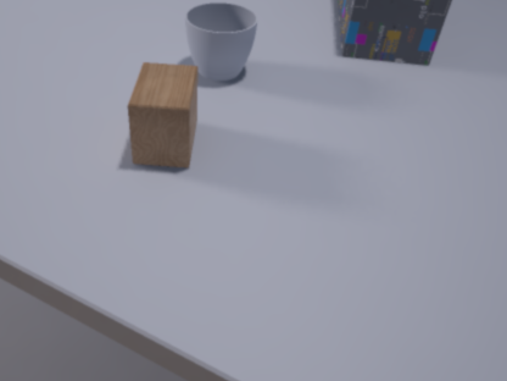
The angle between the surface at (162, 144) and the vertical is 0 deg.
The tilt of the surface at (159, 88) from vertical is 90 deg.
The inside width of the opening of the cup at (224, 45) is 2.7 inches.
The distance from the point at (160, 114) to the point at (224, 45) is 5.4 inches.
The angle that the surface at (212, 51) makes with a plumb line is 9 deg.
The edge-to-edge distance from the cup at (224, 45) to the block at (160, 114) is 2.5 inches.
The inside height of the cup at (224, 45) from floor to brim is 2.2 inches.
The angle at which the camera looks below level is 42 deg.
